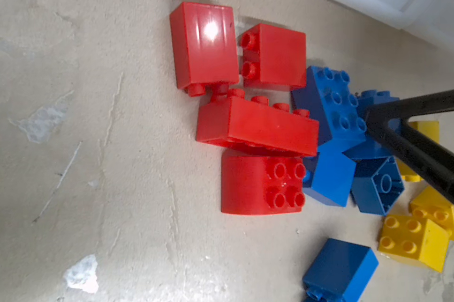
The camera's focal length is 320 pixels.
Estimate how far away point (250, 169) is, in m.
0.181
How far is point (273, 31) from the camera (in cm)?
18.7
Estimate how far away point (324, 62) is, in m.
0.232
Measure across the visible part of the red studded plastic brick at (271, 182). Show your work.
Real span ≈ 5.1 cm
Endpoints: (221, 182), (301, 183)
Span in pixels = √((301 - 221)² + (183 - 182)²) = 80 px
